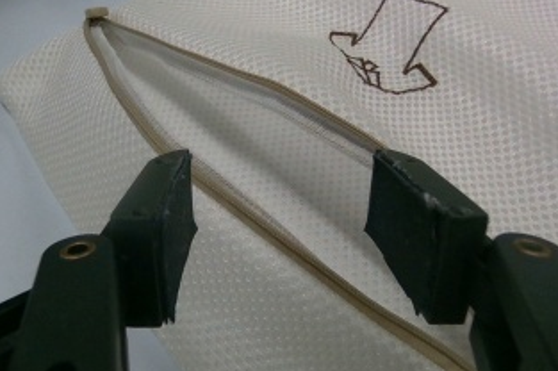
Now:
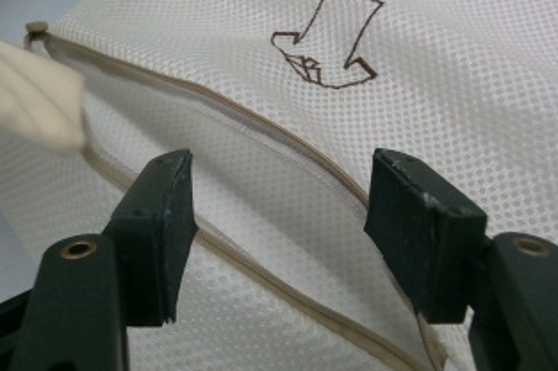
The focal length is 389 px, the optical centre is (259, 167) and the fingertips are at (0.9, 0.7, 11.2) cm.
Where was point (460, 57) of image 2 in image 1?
[528, 71]
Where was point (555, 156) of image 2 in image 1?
out of view
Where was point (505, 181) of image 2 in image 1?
out of view
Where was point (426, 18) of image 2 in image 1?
[493, 28]
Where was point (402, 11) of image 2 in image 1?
[467, 19]
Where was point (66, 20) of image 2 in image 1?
[124, 7]
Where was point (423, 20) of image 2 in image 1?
[489, 30]
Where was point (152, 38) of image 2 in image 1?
[210, 29]
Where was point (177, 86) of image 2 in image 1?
[238, 77]
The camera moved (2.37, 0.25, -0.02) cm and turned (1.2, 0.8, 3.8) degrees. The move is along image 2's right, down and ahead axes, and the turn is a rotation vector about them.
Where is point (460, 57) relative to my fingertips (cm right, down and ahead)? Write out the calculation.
In image 1: (528, 71)
Lens distortion: small
Without the rotation = (528, 71) rotated by (-1.2, -0.8, -3.8) degrees = (512, 63)
Disparity in x = 512 - 460 = 52 px
Pixels from centre = 512 - 259 = 253 px
Depth = (focal length × move right - pixels from centre × move ahead) / disparity = (389 × 2.37 - 253 × (-0.02)) / 52 = (921.93 - (-5.06)) / 52 = 926.99 / 52 = 17.8 cm
Right of the camera = (x - centre x) × depth / focal length = (460 - 259) × 17.8 / 389 = 9.2 cm
Down from the camera = (y - centre y) × depth / focal length = (57 - 167) × 17.8 / 389 = -5.0 cm
From the fingertips = (right, down, depth) - fingertips = (9.2, -5.0, 17.8) - (0.9, 0.7, 11.2) = (8.3, -5.7, 6.6) cm
Between the fingers? no
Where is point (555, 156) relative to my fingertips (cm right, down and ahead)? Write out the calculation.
In image 1: out of view, so can't triangulate
Estimated depth ≈ 15.8 cm
Right of the camera ≈ 12.2 cm
Down from the camera ≈ -0.5 cm
From the fingertips = (right, down, depth) - fingertips = (12.2, -0.5, 15.8) - (0.9, 0.7, 11.2) = (11.3, -1.2, 4.6) cm
Between the fingers? no
